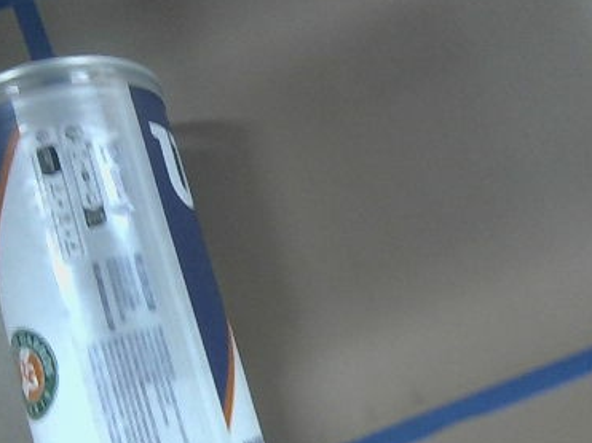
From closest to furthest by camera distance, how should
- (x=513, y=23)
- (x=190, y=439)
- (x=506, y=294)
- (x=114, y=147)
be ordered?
(x=190, y=439) → (x=114, y=147) → (x=506, y=294) → (x=513, y=23)

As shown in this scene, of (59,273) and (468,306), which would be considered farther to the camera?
(468,306)

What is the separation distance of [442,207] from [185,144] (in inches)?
4.41

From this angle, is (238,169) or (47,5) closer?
(238,169)

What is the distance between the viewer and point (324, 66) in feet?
1.061

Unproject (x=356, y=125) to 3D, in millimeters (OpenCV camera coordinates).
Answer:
(26, -41, 317)

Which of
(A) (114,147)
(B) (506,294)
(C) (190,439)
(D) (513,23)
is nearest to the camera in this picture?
(C) (190,439)

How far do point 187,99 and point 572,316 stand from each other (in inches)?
7.27

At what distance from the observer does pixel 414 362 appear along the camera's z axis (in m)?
0.295

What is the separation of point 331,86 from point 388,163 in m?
0.042

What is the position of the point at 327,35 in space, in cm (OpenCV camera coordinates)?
(1.4, -8.0, 32.6)

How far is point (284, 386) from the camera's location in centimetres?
29.7

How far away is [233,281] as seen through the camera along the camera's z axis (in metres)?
0.307

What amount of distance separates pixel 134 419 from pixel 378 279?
0.118 metres

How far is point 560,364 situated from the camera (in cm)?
29.1

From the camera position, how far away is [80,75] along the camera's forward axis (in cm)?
25.5

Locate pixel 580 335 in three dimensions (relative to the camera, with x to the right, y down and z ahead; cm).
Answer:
(11.4, 4.6, 29.2)

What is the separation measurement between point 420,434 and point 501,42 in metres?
0.168

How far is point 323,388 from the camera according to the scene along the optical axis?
296mm

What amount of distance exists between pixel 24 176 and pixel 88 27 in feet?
0.365

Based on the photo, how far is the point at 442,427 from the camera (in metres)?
0.289

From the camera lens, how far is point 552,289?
29.7 cm
